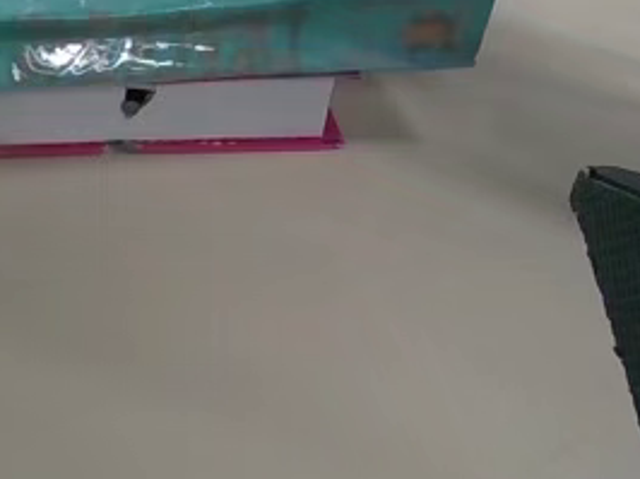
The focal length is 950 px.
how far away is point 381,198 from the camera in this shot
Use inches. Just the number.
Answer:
11.4
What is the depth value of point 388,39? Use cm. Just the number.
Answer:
28.1
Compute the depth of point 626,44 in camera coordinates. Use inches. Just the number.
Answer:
15.3
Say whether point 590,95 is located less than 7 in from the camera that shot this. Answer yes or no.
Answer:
No
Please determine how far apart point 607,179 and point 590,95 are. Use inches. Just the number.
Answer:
10.5
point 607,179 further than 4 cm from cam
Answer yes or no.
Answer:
Yes
